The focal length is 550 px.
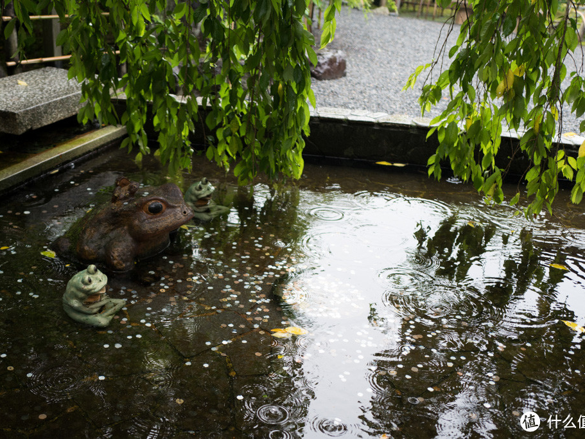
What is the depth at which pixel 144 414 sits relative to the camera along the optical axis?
2516mm

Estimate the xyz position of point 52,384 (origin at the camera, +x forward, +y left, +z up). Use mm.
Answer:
(2650, 1146, -787)

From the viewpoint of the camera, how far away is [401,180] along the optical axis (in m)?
5.64

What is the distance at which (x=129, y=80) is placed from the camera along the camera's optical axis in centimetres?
350

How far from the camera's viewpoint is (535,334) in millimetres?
3274

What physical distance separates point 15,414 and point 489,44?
2.58 meters

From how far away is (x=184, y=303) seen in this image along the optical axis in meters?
3.35

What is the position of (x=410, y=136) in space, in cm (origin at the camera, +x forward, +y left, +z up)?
(591, -127, 89)

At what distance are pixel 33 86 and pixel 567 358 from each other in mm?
5677

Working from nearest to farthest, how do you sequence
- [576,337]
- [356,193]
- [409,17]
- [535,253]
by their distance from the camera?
[576,337], [535,253], [356,193], [409,17]

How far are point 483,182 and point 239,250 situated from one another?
1.75 m

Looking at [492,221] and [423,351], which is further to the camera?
[492,221]

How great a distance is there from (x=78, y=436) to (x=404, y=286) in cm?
218

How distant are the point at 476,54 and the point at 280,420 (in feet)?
6.08

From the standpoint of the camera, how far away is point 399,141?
596cm

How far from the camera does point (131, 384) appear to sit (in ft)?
8.81

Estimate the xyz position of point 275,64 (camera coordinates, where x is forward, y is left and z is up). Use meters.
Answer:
(2.55, 0.08, 0.72)

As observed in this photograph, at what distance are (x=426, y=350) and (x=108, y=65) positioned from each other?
240 centimetres

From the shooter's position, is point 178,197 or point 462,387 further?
point 178,197

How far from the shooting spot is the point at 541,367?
118 inches

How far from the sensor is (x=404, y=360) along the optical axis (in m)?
2.98

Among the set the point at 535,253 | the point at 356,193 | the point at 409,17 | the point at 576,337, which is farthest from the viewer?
the point at 409,17

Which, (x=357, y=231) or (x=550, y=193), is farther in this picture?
(x=357, y=231)
